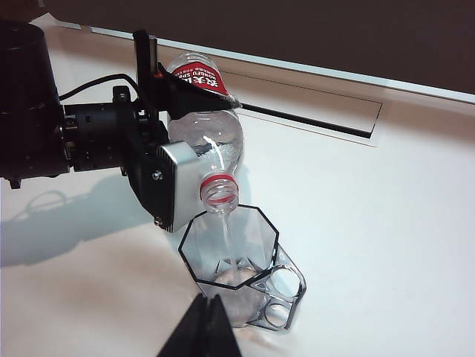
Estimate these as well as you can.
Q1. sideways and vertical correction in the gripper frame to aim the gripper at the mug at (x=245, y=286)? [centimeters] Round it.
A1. right by 1 cm, then down by 11 cm

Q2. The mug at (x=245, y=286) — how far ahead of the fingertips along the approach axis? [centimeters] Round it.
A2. about 11 cm

